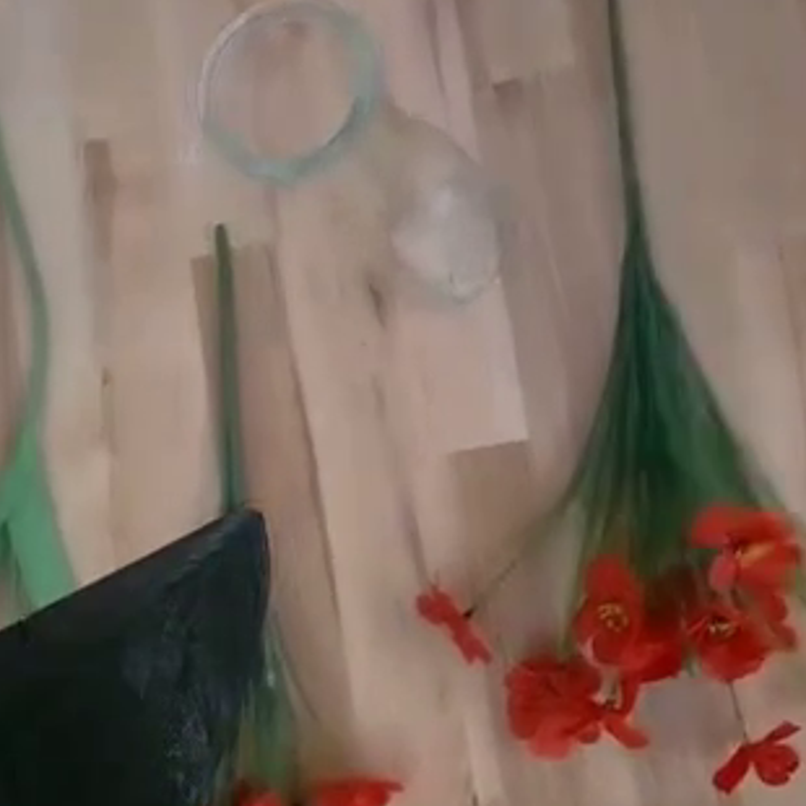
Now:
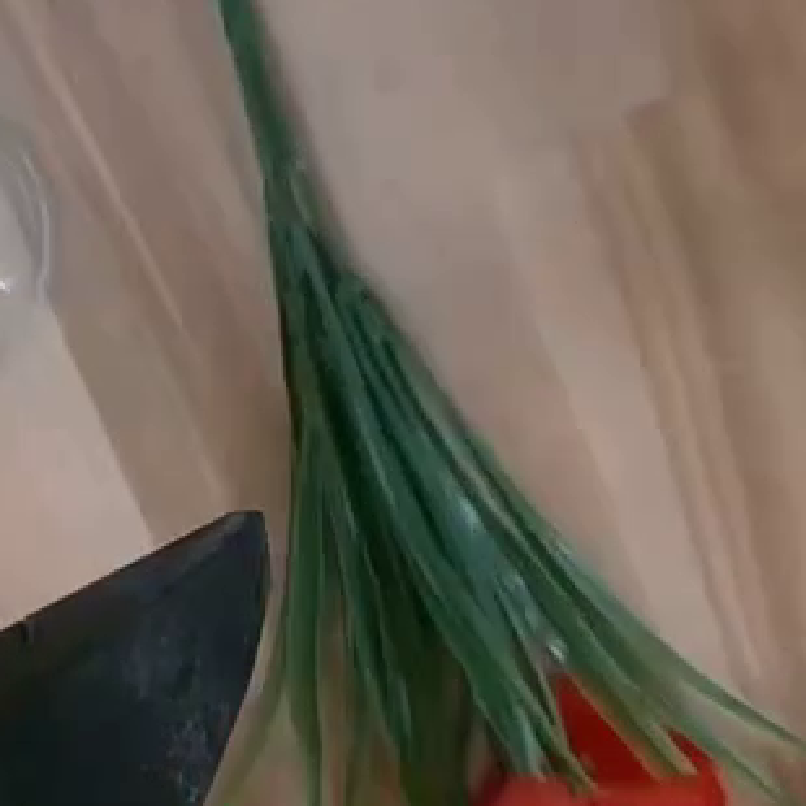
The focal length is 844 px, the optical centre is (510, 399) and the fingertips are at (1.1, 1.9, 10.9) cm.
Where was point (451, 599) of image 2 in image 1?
[682, 444]
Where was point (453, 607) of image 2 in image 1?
[683, 447]
